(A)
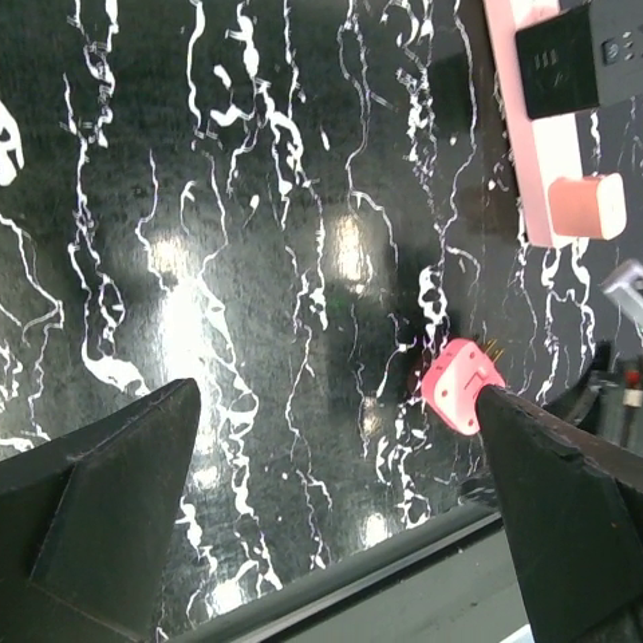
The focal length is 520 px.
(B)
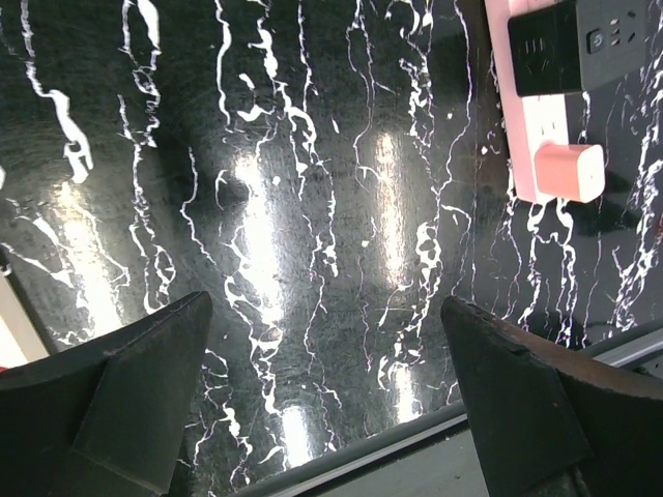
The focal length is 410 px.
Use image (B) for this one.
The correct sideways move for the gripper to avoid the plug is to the left.
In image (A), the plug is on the right.
